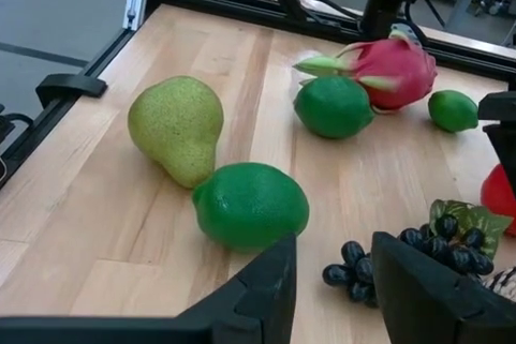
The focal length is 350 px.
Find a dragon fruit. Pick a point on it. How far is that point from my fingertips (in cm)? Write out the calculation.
Where the fingertips would meet: at (333, 245), depth ≈ 10.9 cm
Dragon fruit: at (392, 68), depth ≈ 41.2 cm
Ahead = object depth − fingertip depth = 41.2 − 10.9 = 30.3 cm
Right of the fingertips ≈ 9.9 cm
Down from the fingertips ≈ -15.9 cm
Distance = √(ahead² + right² + down²) = √(30.3² + 9.9² + (-15.9)²) = 35.6 cm
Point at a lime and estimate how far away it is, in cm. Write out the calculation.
Position in the image: (333, 108)
Edges: (306, 128), (361, 86)
Apparent size = √((361 − 306)² + (128 − 86)²) = 69 px
True size ≈ 7.4 cm
Distance = focal length × true size / apparent size = 350 × 7.4 / 69 = 37.5 cm
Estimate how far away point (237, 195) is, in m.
0.24
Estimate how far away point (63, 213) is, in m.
0.26
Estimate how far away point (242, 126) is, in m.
0.38
